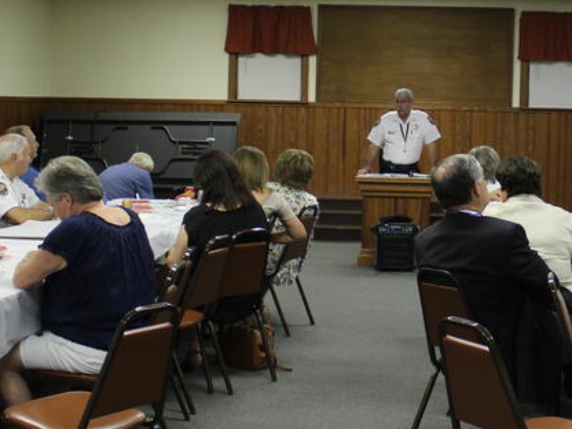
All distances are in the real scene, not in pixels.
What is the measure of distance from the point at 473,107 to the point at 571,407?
26.2 feet

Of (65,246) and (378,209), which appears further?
(378,209)

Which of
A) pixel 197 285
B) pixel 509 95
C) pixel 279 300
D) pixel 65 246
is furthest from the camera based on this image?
pixel 509 95

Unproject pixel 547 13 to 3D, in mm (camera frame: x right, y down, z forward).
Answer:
(3370, -2589, 11931)

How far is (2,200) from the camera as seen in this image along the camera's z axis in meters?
6.09

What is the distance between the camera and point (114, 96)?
13.2 meters

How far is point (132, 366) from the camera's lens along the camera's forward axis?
325cm

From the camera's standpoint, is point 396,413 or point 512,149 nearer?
point 396,413

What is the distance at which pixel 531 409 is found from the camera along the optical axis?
4399 mm

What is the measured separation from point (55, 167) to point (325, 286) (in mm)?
4522

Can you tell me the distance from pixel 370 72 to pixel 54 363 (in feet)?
29.7

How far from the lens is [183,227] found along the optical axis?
5254 millimetres

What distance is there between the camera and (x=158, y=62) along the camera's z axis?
514 inches

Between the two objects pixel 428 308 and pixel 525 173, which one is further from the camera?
pixel 525 173

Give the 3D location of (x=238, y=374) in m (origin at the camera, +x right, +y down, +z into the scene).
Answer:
(-0.26, 0.90, 5.64)

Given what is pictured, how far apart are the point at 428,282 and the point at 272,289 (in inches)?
113

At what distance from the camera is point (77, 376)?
13.0 ft

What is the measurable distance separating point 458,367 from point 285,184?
3932 mm

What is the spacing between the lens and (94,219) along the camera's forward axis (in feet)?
12.8

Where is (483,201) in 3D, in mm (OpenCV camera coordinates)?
(993, -63, 4772)

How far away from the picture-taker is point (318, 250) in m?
10.5

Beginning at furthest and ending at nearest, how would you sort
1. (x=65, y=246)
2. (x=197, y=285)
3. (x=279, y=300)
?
(x=279, y=300), (x=197, y=285), (x=65, y=246)

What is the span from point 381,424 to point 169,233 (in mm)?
2272
